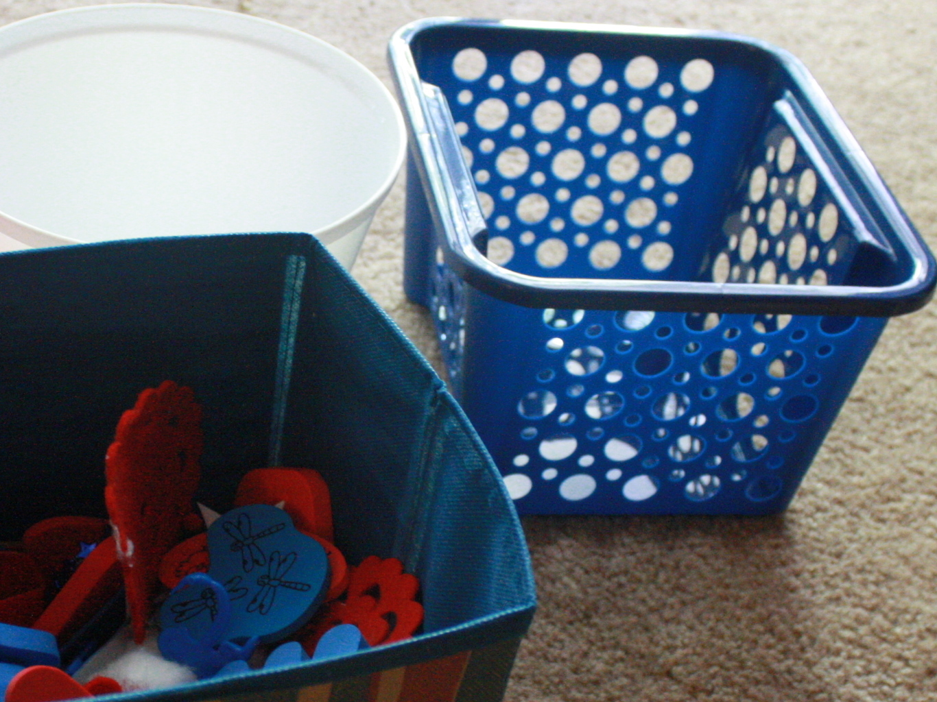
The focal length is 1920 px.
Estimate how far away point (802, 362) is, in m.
0.901
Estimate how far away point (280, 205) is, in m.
1.084
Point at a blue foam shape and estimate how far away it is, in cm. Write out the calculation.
Pixel: (267, 571)
Opposite edges: (239, 507), (291, 631)
Size in the image = √((291 − 239)² + (631 − 507)²) = 134 px
True size ≈ 5.6 cm
Distance from the camera = focal length × true size ÷ size in the image = 1920 × 5.6 ÷ 134 = 80.2 cm
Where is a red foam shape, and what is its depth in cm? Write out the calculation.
Pixel: (152, 488)
Opposite edges: (133, 641), (166, 380)
Size in the image = √((166 − 133)² + (641 − 380)²) = 263 px
True size ≈ 10.8 cm
Distance from the camera = focal length × true size ÷ size in the image = 1920 × 10.8 ÷ 263 = 78.8 cm
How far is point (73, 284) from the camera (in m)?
0.761
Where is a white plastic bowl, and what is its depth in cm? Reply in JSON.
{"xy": [158, 131], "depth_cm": 108.8}
